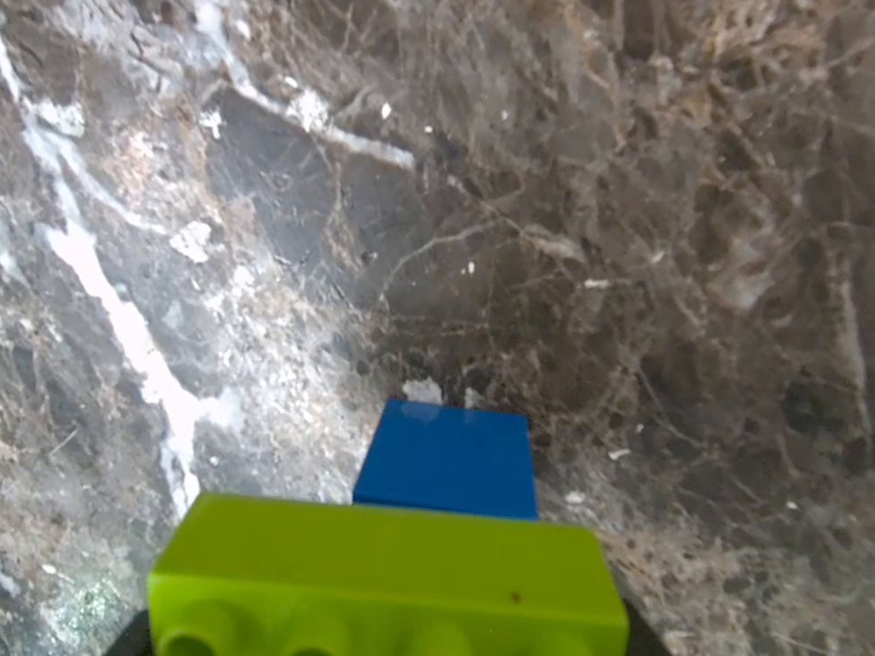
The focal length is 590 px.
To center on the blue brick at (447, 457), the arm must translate right.
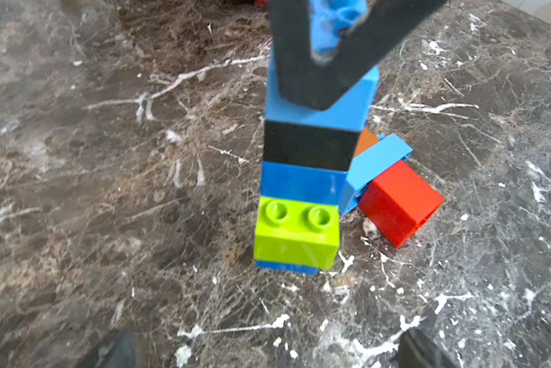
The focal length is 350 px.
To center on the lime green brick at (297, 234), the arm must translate right.
